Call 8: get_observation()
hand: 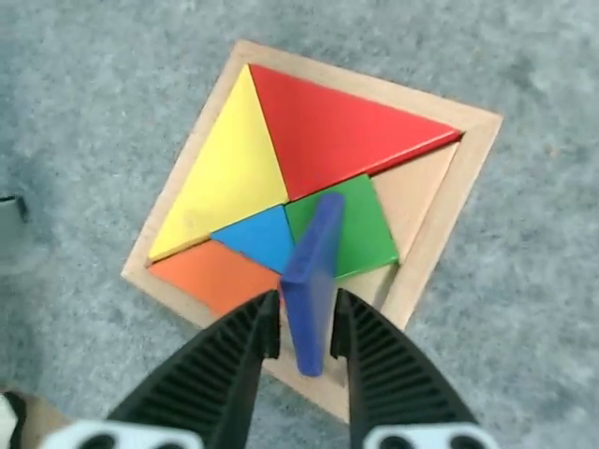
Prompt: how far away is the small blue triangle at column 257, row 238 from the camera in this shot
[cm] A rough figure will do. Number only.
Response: 17

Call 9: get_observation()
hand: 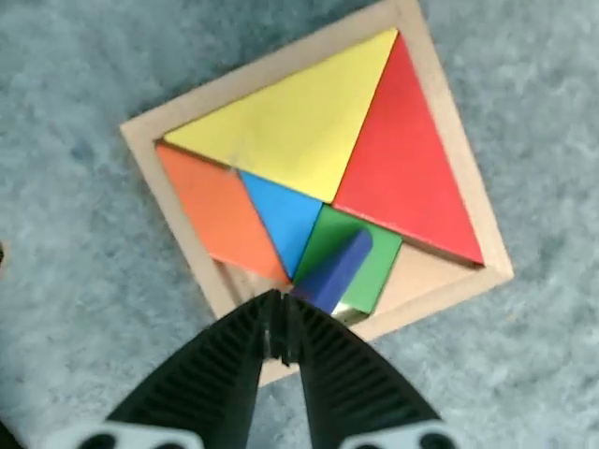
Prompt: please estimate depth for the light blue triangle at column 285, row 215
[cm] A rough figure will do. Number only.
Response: 17

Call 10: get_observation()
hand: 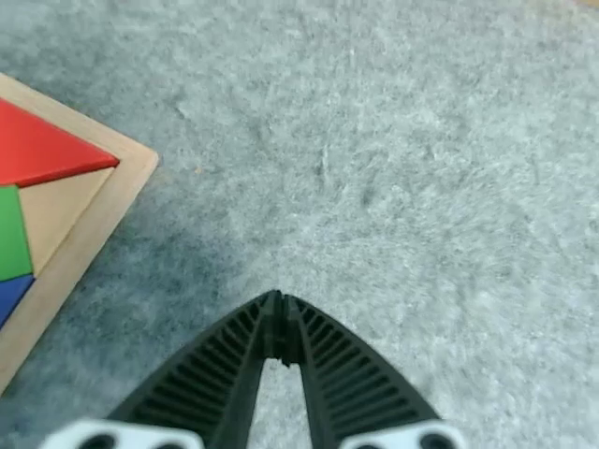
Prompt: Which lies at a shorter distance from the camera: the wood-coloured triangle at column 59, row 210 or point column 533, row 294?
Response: wood-coloured triangle at column 59, row 210

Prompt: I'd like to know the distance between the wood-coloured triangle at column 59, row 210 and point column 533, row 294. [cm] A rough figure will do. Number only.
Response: 20

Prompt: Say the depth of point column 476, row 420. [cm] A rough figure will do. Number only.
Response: 17

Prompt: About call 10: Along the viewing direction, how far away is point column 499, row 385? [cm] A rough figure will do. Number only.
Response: 17

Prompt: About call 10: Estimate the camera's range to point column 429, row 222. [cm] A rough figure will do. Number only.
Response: 19

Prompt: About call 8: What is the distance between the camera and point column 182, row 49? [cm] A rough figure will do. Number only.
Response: 21

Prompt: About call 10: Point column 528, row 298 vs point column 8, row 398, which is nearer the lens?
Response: point column 8, row 398

